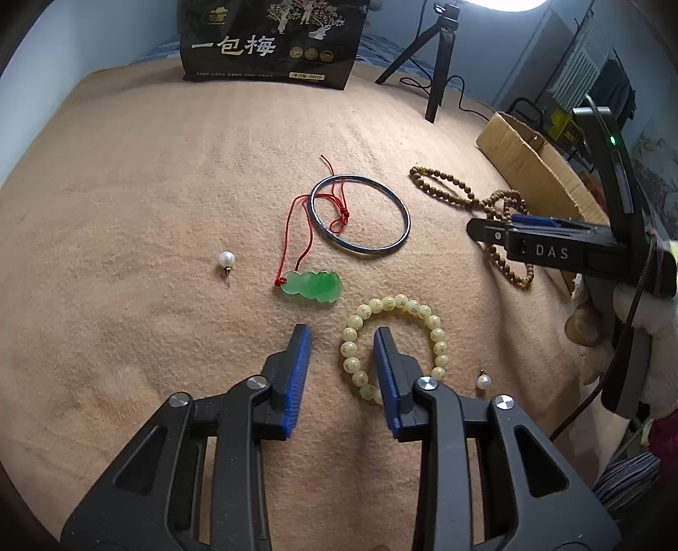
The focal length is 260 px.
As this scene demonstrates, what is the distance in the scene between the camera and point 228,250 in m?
0.132

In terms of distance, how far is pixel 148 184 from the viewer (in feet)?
0.454

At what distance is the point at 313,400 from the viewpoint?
105mm

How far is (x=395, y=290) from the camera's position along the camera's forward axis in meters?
0.145

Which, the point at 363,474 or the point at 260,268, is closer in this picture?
the point at 363,474

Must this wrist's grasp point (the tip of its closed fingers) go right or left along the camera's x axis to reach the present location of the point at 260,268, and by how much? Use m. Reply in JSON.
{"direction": "left", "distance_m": 0.041}

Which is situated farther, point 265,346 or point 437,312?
point 437,312

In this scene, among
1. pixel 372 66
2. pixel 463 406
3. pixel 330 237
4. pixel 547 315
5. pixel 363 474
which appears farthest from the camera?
pixel 372 66

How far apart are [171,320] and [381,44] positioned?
1.248 m

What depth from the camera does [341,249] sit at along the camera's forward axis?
150 millimetres

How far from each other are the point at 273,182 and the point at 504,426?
17.7 centimetres

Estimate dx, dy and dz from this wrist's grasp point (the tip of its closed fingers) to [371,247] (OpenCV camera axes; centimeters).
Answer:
(1.9, -4.7, 2.6)

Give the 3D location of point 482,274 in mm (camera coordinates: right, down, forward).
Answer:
(104, 5, 171)

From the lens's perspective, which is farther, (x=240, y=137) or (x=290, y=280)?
(x=240, y=137)

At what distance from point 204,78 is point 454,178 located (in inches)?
13.28

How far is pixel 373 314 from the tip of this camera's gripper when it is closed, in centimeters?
2.1

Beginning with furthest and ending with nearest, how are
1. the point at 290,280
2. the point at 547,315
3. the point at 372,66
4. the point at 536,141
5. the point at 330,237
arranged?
the point at 372,66
the point at 536,141
the point at 547,315
the point at 330,237
the point at 290,280

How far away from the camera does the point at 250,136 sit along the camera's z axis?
0.618ft

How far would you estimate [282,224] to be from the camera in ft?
0.490

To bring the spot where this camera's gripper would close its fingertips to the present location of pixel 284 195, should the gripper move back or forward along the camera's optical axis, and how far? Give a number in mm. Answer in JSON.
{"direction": "forward", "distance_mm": 31}

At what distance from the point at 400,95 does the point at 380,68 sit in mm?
159

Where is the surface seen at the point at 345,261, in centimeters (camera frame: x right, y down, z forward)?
(0.3, -0.3, 14.7)

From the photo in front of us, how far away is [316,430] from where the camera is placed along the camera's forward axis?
0.323ft

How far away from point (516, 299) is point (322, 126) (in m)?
0.228

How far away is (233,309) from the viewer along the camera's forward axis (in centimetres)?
11.7

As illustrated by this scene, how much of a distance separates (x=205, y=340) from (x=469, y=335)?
14.5 cm

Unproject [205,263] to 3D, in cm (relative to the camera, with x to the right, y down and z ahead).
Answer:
(-7.0, -0.2, 12.4)
